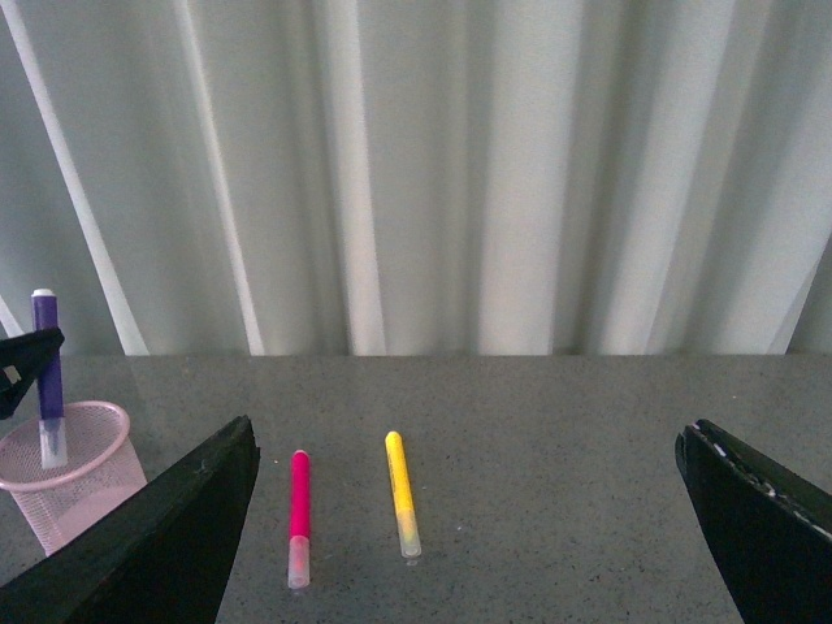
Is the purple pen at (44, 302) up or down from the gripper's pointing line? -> Go down.
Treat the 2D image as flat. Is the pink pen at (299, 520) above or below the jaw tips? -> The pink pen at (299, 520) appears below the jaw tips in the 2D image.
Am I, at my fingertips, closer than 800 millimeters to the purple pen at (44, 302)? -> yep
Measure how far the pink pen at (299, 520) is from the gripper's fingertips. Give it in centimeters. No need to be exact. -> I estimate 37 centimeters.
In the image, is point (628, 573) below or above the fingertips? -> Point (628, 573) appears below the fingertips in the image.
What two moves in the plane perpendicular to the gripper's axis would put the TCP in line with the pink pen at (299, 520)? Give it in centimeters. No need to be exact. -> You'd move 10 centimeters left and 28 centimeters down.
